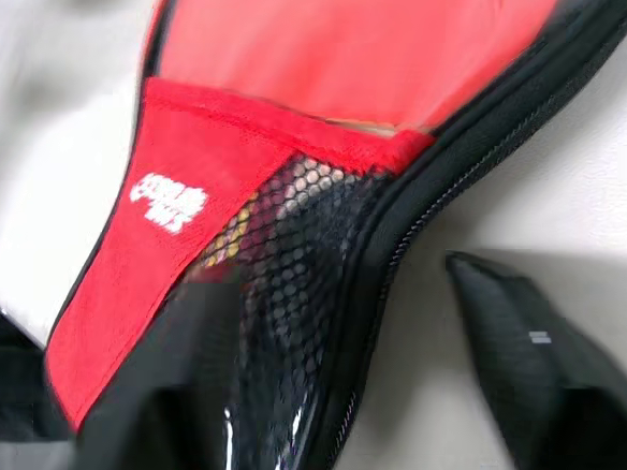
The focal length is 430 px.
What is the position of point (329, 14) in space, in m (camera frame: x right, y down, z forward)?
(0.005, -0.065, 0.123)

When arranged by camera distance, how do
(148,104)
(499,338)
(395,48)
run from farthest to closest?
(148,104) > (395,48) > (499,338)

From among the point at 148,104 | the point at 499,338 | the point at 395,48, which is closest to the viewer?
the point at 499,338

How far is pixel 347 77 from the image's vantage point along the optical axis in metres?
0.115

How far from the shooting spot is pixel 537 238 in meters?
0.100

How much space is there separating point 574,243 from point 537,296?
0.095ft

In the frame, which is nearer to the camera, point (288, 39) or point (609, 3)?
point (609, 3)

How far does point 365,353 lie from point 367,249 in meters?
0.029

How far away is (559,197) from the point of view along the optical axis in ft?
0.326

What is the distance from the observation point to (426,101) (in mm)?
95

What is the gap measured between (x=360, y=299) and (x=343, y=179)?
0.093ft

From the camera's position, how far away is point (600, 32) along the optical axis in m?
0.081

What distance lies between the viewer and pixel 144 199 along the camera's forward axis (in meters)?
0.139

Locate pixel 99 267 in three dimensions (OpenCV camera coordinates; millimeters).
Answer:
(-74, 11, 145)

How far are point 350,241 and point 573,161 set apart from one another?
5.6 centimetres

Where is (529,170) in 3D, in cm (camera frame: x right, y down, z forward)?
(5.2, -1.6, 10.3)

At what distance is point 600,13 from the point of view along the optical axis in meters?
0.080

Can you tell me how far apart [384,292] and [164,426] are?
2.55 inches

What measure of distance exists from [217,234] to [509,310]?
0.252 feet

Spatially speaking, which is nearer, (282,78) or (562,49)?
(562,49)

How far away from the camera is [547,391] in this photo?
0.065 metres

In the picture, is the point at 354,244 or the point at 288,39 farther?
the point at 288,39

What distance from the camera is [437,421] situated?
0.329 ft
